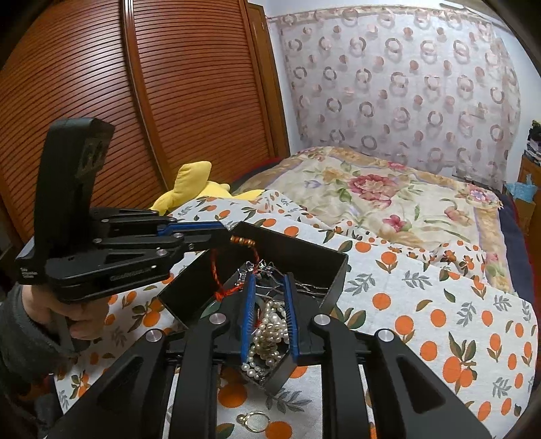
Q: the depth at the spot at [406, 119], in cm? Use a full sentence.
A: From the viewpoint of this photo, the spot at [406, 119] is 131.6 cm away.
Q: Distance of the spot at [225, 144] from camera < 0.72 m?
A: nope
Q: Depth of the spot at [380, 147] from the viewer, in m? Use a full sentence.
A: The spot at [380, 147] is at a depth of 1.634 m.
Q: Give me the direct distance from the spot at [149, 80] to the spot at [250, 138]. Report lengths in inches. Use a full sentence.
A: The Euclidean distance from the spot at [149, 80] to the spot at [250, 138] measures 26.1 in.
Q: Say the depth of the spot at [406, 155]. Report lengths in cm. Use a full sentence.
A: The spot at [406, 155] sits 150.2 cm from the camera.
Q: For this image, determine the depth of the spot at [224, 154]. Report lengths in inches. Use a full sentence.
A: Seen from the camera, the spot at [224, 154] lies at a depth of 39.6 in.
